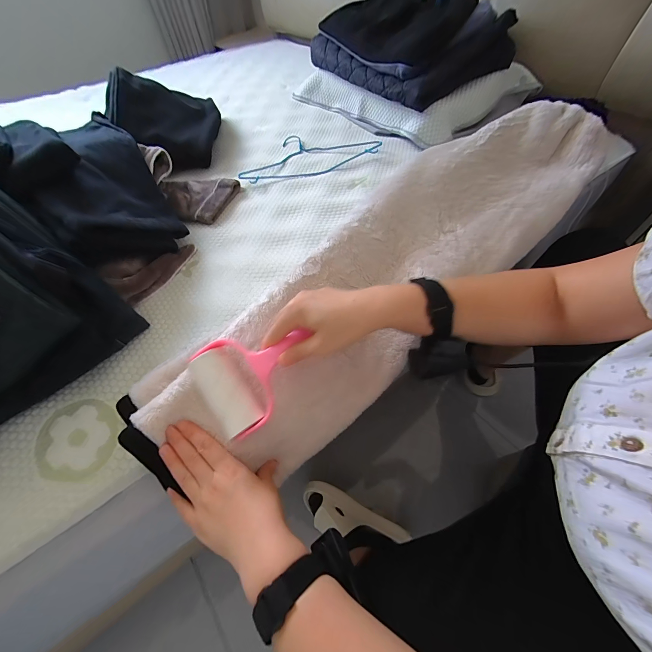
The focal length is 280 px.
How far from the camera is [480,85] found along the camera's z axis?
700mm

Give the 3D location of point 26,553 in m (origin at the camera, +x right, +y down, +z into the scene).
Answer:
(-0.307, 0.233, 0.289)

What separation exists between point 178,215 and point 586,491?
76.0 cm

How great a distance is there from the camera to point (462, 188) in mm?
496

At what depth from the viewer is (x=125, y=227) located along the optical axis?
1.536 ft

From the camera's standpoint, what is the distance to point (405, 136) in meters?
0.759

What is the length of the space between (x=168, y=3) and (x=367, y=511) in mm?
2886

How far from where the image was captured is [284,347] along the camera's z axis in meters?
0.314

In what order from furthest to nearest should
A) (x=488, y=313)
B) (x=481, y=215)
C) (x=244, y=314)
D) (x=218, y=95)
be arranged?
(x=218, y=95) > (x=481, y=215) > (x=244, y=314) > (x=488, y=313)

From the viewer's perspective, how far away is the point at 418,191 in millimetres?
480

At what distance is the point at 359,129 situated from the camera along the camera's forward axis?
2.830 feet

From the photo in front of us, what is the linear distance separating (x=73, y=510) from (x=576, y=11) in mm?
1277

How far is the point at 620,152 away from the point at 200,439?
1.093 metres

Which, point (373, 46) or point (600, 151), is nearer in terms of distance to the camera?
point (600, 151)

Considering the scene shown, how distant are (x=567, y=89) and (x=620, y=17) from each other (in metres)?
0.141

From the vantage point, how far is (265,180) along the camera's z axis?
28.63 inches

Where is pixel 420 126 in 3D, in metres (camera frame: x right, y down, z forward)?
(0.240, -0.506, 0.714)

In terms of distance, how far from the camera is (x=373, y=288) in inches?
12.00

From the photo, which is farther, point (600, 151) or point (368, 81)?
point (368, 81)

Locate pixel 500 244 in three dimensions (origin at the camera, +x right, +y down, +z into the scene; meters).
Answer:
(0.283, -0.132, 0.455)

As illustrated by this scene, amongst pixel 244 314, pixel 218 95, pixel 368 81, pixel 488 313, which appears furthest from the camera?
pixel 218 95

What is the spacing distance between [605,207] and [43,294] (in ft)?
4.355
